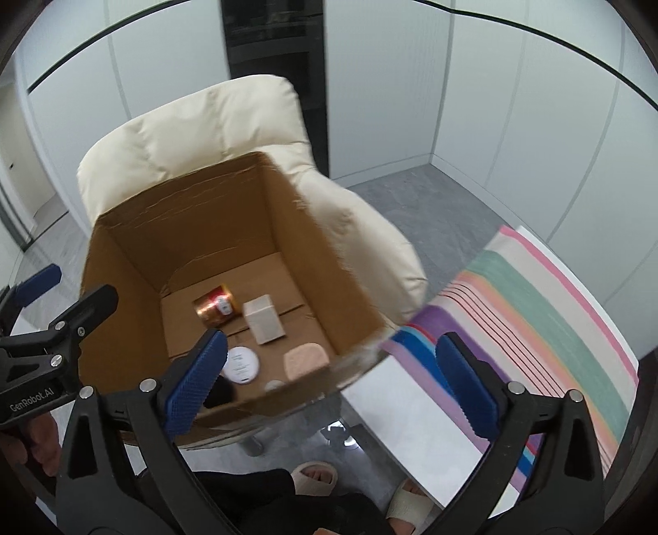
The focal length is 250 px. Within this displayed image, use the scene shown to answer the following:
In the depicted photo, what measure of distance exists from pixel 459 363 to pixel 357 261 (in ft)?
1.078

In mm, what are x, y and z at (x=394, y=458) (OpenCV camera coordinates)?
(80, 250, 238)

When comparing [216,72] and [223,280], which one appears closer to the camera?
[223,280]

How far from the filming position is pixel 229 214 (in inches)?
15.01

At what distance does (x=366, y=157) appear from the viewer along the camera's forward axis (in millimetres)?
1229

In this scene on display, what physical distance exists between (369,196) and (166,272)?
1.066m

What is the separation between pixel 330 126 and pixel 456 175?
843 mm

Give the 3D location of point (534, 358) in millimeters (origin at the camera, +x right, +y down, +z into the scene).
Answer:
(330, 160, 288)

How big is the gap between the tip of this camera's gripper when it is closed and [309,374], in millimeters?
44

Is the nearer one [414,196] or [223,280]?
[223,280]

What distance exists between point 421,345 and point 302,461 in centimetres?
55.4

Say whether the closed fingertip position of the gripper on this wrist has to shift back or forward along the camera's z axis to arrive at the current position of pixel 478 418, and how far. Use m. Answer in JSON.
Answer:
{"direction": "back", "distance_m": 0.066}

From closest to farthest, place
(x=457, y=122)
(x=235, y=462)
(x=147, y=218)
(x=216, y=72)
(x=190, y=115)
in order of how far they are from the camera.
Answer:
(x=147, y=218) → (x=190, y=115) → (x=235, y=462) → (x=216, y=72) → (x=457, y=122)

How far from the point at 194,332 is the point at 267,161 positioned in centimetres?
29.9

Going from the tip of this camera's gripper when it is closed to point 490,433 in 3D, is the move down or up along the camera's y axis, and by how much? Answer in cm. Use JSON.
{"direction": "down", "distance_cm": 1.9}

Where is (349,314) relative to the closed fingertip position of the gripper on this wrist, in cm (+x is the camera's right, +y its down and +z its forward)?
(1.7, 1.5, 10.2)

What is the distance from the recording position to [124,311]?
26.0 centimetres

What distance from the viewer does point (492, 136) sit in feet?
3.249

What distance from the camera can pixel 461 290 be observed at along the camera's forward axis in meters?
0.378

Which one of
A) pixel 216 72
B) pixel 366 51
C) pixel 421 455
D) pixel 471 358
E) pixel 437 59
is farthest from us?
pixel 437 59

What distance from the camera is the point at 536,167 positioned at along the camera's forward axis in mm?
837

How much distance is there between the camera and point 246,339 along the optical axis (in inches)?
14.81

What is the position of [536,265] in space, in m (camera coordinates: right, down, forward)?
(0.434, 0.012, 0.402)

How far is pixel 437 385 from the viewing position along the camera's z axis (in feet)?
0.940

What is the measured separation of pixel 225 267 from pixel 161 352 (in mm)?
200

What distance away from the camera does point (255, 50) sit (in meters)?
0.617

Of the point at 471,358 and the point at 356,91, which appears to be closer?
the point at 471,358
